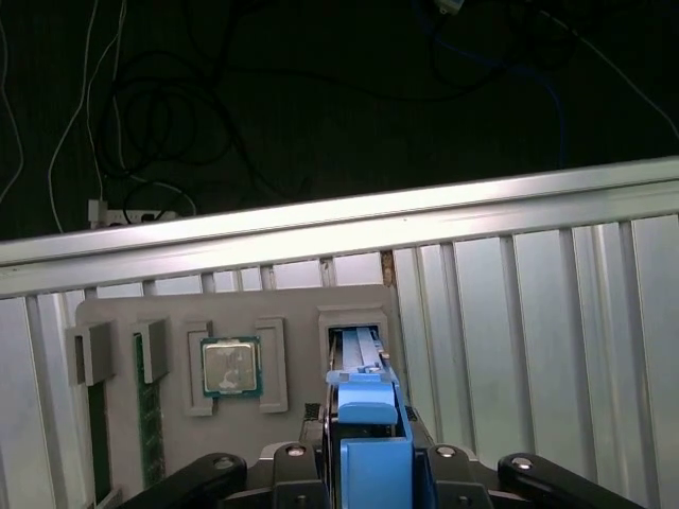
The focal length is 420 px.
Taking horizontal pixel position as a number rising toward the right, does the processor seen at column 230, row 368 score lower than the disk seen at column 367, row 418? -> yes
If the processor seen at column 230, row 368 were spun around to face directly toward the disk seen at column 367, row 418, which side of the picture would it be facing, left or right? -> right
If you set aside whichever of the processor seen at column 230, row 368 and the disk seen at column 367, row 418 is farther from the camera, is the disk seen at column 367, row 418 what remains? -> yes
